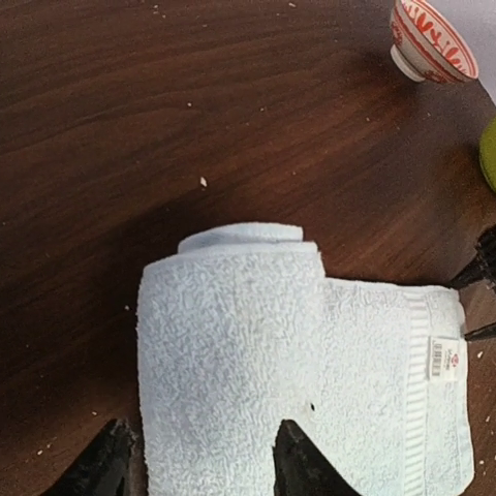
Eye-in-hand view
If the photo were flipped horizontally, which side would the red-and-white patterned bowl seen at x=429, y=51 be on, left or right?
A. left
B. right
Answer:
A.
Swinging the camera left or right would put the red-and-white patterned bowl seen at x=429, y=51 farther from the centre of view. Which is it?
A. right
B. left
Answer:
B.
